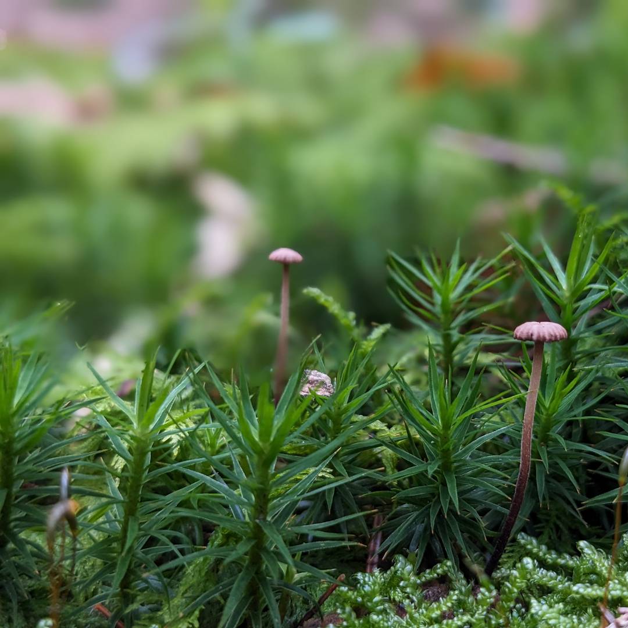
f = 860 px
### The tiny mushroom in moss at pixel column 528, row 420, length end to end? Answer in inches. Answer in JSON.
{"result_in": 2.0}

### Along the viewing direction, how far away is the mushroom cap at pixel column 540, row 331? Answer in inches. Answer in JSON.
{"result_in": 6.4}

